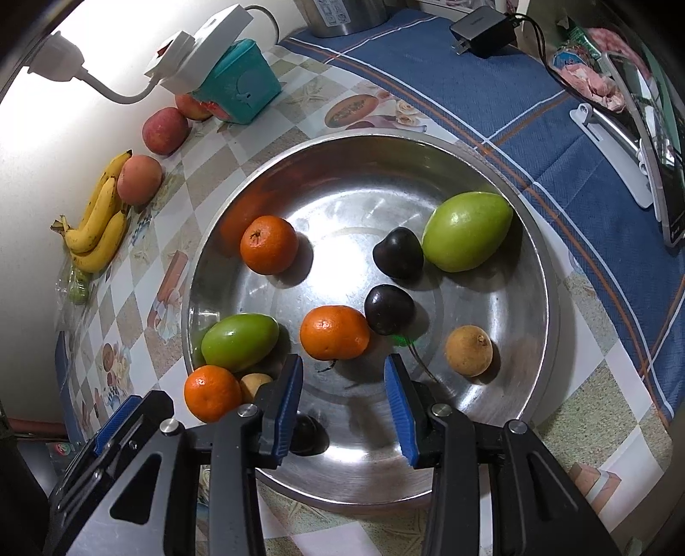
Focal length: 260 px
Please report the distance between the lens and pixel (x=381, y=290).
Answer: 13.8 centimeters
Depth-wise, pixel (x=227, y=311) or pixel (x=391, y=300): which comes first?
Answer: pixel (x=391, y=300)
Quick one: pixel (x=399, y=324) nearer the lens than pixel (x=226, y=439)?
Answer: no
Camera distance of pixel (x=320, y=309)?
Answer: 13.7 centimeters
Does the gap between the lens and pixel (x=466, y=379) exceed 6 centimeters?
Answer: yes
